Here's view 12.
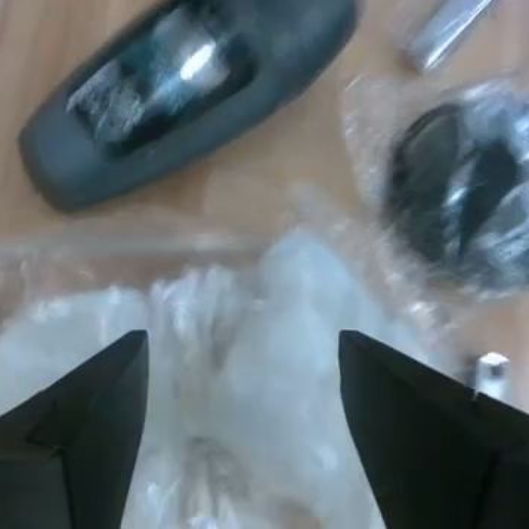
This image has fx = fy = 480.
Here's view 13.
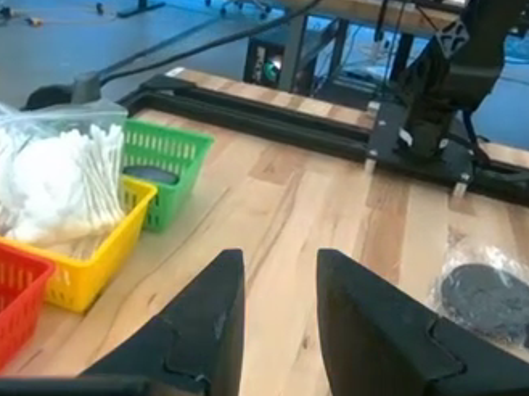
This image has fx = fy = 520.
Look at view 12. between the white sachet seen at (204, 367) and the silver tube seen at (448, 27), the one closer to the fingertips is the white sachet.
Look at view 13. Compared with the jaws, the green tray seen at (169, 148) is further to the left in the image.
